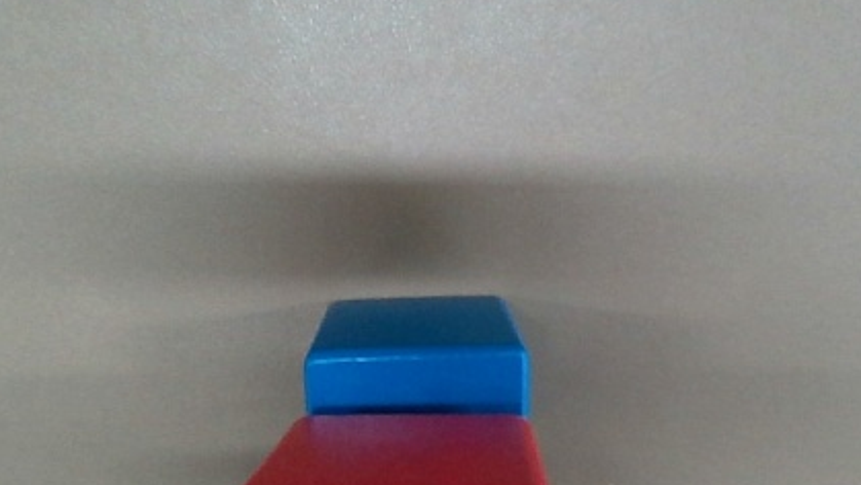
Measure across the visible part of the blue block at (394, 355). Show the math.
Actual span ≈ 4.8 cm
Edges: (309, 355), (527, 355)
Span in the image = 527 - 309 = 218 px
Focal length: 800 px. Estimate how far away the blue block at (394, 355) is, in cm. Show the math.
Distance = focal length * actual span / span in the image = 800 * 4.8 / 218 = 17.6 cm
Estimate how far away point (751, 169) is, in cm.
21.5
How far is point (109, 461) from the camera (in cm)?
22.5
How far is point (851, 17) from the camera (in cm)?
20.7
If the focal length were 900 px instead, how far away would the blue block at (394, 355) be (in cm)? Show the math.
Distance = focal length * actual span / span in the image = 900 * 4.8 / 218 = 19.8 cm
